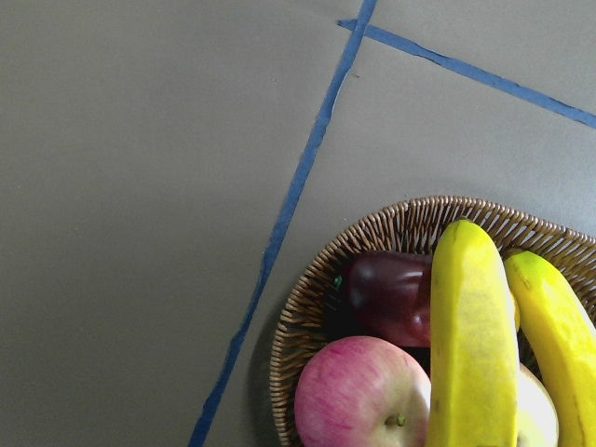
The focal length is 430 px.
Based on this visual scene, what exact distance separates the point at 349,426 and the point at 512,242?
16.9 cm

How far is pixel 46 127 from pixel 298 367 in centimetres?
25.1

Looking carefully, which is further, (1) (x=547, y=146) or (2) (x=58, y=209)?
(1) (x=547, y=146)

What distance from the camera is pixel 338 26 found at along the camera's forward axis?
332 millimetres

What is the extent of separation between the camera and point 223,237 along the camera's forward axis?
0.32 m

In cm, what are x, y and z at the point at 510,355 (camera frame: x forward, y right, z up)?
(21.4, 10.5, -6.6)

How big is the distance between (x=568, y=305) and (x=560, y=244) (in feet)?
0.16

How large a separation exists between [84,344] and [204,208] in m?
0.13

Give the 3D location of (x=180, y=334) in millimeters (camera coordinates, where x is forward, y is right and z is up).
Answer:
(313, -87, -82)

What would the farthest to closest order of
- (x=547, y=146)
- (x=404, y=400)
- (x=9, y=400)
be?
(x=547, y=146), (x=9, y=400), (x=404, y=400)

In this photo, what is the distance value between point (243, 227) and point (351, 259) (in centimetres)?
8.6

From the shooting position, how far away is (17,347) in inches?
12.07

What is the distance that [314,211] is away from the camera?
1.061 feet

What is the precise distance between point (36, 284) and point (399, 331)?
0.840ft

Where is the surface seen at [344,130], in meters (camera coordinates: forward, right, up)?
(0.328, 0.034, 0.070)

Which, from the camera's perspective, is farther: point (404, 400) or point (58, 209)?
point (58, 209)

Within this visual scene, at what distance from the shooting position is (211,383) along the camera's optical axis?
312 mm

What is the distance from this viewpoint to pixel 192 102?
323 millimetres

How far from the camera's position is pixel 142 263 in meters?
0.32

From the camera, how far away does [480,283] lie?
0.740 feet

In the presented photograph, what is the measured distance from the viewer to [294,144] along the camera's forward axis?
1.068 ft

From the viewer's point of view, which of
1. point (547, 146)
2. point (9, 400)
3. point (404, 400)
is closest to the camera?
point (404, 400)

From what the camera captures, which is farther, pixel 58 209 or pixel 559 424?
pixel 58 209
